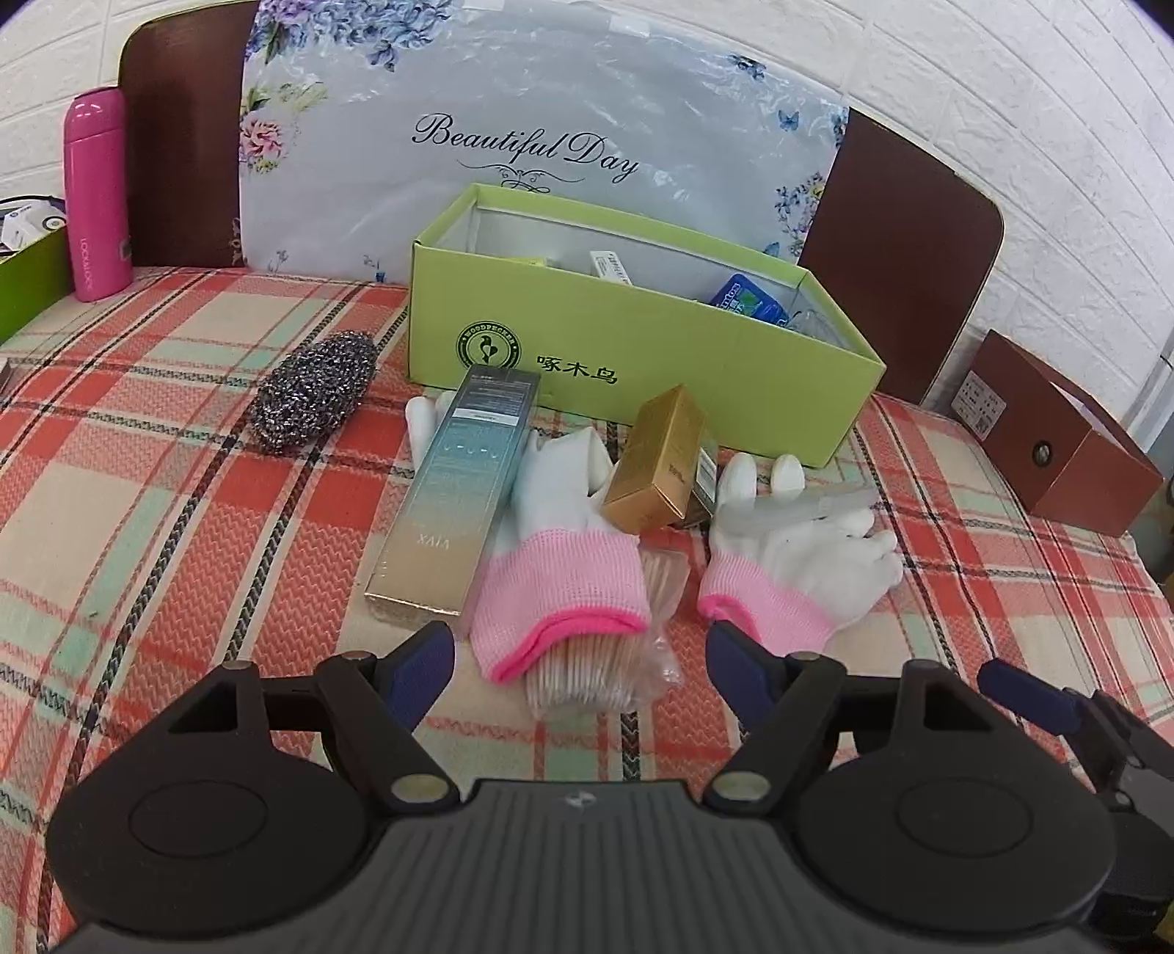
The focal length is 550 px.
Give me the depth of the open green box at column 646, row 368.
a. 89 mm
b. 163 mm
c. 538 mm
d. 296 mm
d
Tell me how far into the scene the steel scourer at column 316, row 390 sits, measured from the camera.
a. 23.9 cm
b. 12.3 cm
a
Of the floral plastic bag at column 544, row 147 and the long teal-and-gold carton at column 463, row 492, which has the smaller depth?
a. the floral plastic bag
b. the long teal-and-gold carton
b
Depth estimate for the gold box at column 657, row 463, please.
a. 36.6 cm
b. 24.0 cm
b
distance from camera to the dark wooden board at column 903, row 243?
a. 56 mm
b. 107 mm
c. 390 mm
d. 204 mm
c
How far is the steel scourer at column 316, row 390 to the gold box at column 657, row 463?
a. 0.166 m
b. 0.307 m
a
